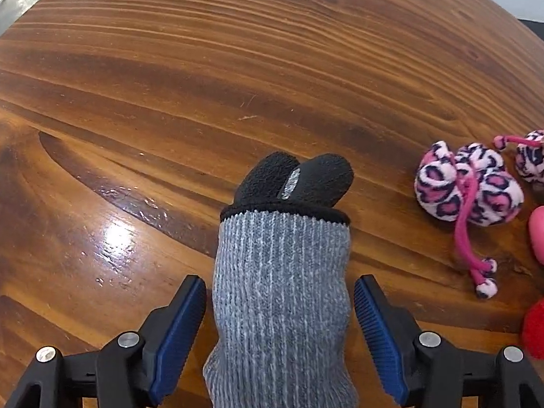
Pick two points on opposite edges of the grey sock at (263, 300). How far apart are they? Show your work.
Actual size ≈ 4.6 cm
Opposite edges: (212, 302), (349, 299)
Size in pixels = √((349 − 212)² + (302 − 299)²) = 137 px
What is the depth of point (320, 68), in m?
0.194
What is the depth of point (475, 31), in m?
0.284
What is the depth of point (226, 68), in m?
0.182
